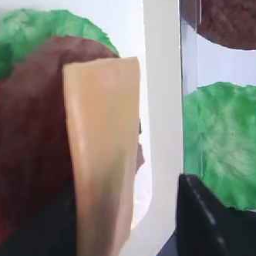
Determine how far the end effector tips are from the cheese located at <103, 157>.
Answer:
1.5 centimetres
